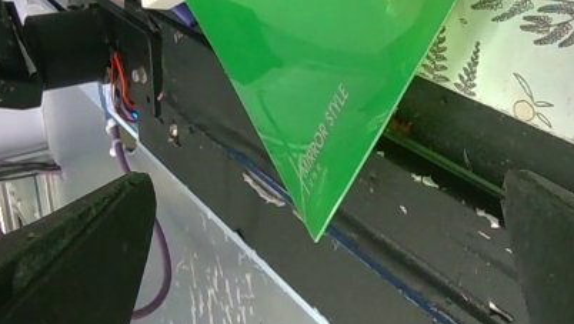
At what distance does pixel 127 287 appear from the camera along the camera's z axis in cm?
13.6

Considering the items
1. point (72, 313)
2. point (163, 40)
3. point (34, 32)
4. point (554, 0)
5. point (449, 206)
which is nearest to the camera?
point (72, 313)

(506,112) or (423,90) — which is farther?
(423,90)

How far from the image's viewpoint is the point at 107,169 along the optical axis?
65.3 centimetres

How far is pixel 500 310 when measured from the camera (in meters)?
0.247

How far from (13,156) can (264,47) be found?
2.220ft

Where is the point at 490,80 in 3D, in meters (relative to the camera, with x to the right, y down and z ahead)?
(0.075, -0.030, 0.221)

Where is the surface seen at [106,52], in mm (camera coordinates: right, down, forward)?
(-149, -92, 517)

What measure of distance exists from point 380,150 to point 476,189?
0.171 ft

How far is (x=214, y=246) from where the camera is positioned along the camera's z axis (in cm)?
46.5

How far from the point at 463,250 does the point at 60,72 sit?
1.210ft

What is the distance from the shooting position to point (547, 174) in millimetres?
220

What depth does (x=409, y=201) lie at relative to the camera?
0.276 m

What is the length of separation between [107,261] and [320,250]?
226 mm

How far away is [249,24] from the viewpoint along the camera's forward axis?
0.288m

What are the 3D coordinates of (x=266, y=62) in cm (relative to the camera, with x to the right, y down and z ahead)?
(-0.9, -4.6, 28.3)

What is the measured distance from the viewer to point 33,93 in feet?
1.599

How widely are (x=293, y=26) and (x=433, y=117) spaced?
72 millimetres

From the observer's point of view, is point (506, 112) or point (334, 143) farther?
point (334, 143)

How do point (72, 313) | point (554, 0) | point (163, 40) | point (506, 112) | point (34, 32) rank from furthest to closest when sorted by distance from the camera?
point (34, 32)
point (163, 40)
point (506, 112)
point (554, 0)
point (72, 313)

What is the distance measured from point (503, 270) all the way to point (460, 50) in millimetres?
88

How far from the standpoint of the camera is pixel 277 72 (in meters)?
0.278

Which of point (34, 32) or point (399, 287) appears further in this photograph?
point (34, 32)
